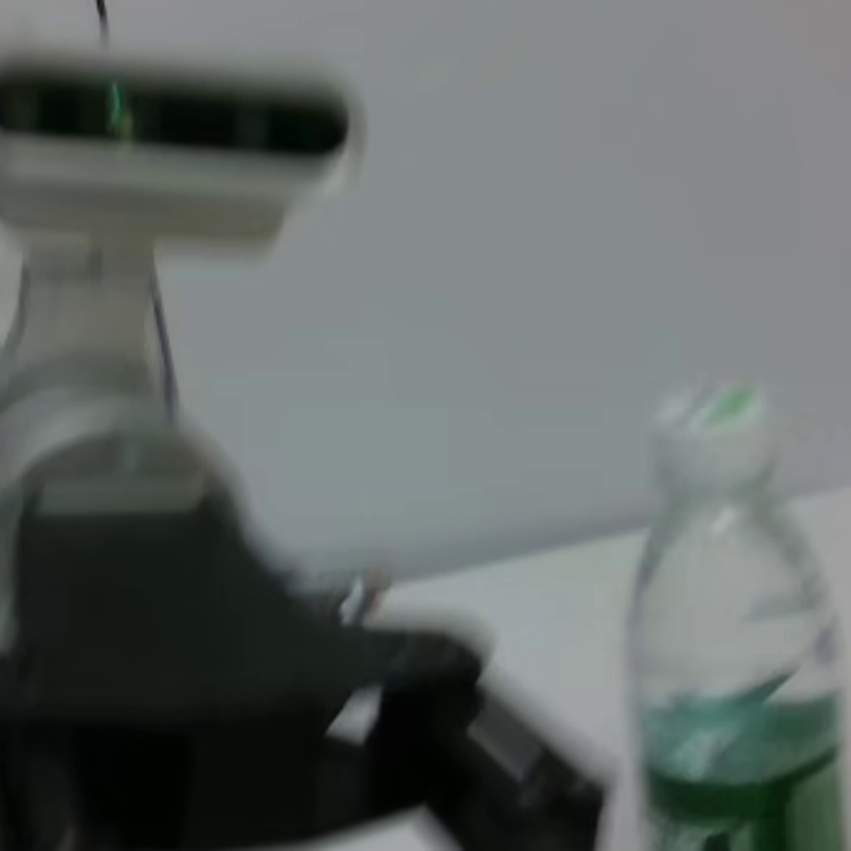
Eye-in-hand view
Is the white cap at (715,429) narrow enough to fit between gripper fingers that open to 2 cm? Write 1 for yes and 0 for no.
=> 0
To be placed on the bottle at (730,618), does the white cap at (715,429) have to go down or up in the frame?
=> down
State which way the bottle at (730,618) must move sideways for it to be horizontally centred in the photo.
=> left
